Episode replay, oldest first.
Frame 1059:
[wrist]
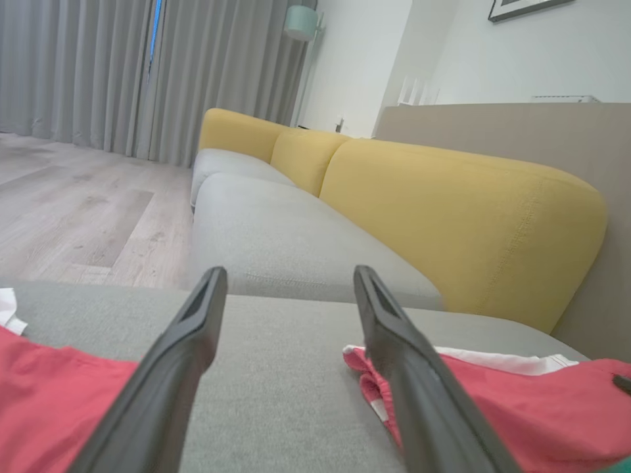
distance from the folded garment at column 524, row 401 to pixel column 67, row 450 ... 347 millimeters.
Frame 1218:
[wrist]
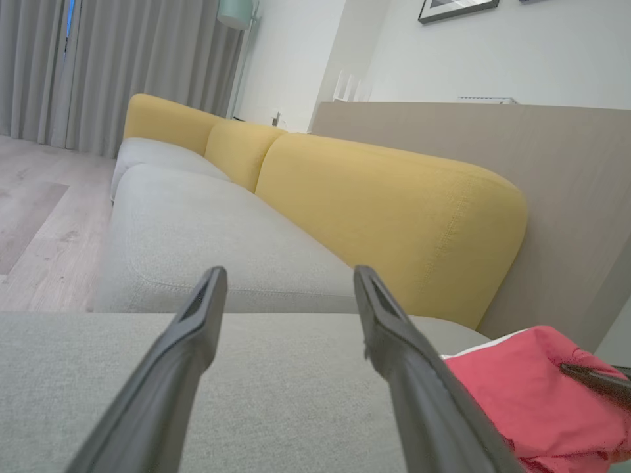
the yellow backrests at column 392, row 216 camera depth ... 837 millimeters.
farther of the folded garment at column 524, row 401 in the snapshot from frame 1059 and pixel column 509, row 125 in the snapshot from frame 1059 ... Pixel column 509, row 125 in the snapshot from frame 1059.
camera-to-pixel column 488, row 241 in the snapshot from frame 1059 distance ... 773 millimeters.
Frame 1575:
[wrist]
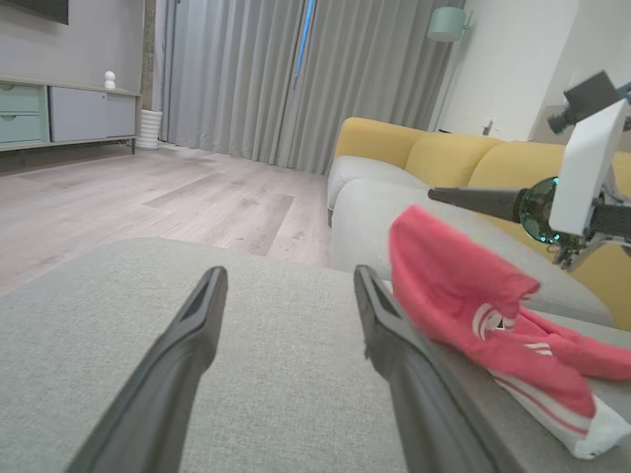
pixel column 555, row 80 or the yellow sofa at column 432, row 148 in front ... Pixel column 555, row 80.
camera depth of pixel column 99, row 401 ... 197 millimeters.
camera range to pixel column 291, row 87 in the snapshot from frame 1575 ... 3449 millimeters.
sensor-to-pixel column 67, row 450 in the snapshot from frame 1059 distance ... 161 millimeters.
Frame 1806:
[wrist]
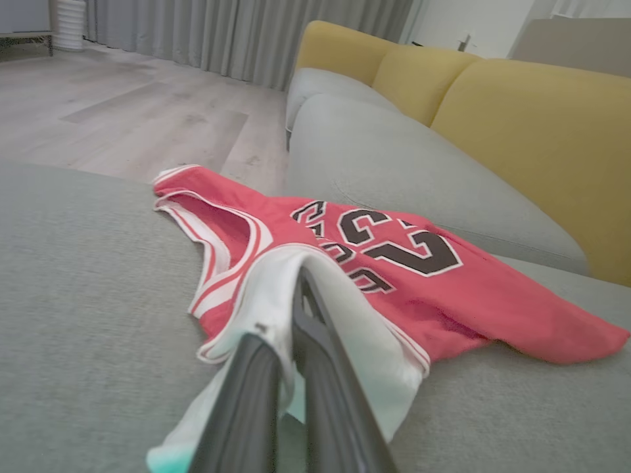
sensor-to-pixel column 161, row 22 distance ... 2894 millimeters.
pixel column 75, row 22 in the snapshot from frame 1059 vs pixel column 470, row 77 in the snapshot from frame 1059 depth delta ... 948 millimeters.
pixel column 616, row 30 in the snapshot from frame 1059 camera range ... 1139 millimeters.
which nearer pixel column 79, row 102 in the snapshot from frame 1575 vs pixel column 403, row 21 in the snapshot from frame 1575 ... Pixel column 79, row 102 in the snapshot from frame 1575.
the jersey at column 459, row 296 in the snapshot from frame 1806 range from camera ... 248 millimeters.
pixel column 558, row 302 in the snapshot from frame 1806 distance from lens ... 258 millimeters.
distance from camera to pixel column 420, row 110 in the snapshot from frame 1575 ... 3497 millimeters.
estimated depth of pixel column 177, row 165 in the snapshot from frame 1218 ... 1514 millimeters.
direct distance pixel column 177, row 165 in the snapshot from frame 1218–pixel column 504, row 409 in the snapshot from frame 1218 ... 1553 millimeters.
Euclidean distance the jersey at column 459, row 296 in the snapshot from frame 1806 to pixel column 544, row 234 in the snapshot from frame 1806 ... 519 millimeters.
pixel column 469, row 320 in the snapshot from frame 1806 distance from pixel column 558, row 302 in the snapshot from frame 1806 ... 85 millimeters.
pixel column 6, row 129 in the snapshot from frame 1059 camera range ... 2668 millimeters.
